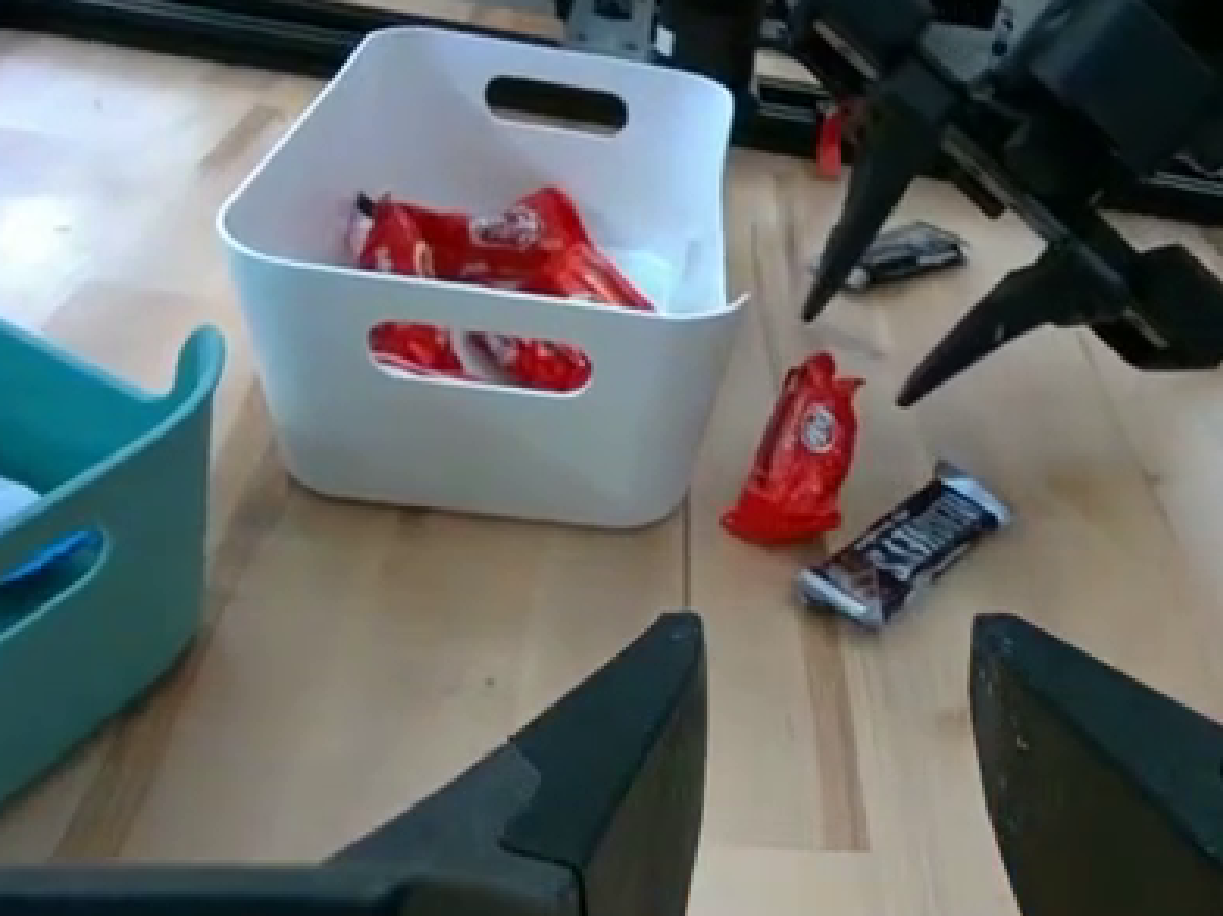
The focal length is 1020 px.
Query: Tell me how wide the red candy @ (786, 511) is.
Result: 2.9 cm
